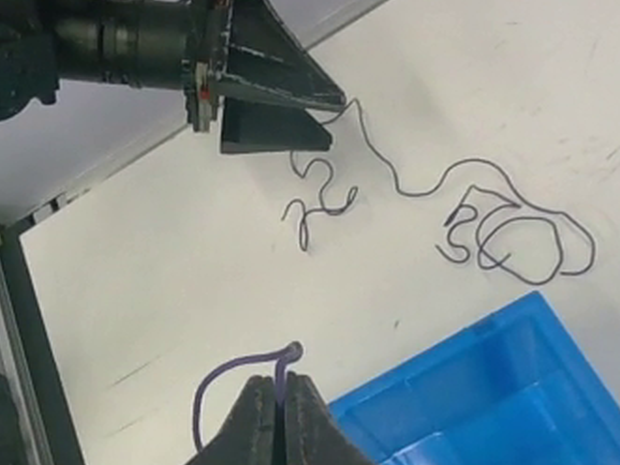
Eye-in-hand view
### Tell me the distance between point (551, 291) and point (459, 220).
1. 49 millimetres
2. 91 millimetres
3. 168 millimetres
2

### Tell me the distance between point (212, 160) and point (457, 0).
1. 407 millimetres
2. 264 millimetres
2

### Tell me the distance between point (353, 111) and point (139, 158).
1. 226 millimetres
2. 117 millimetres
1

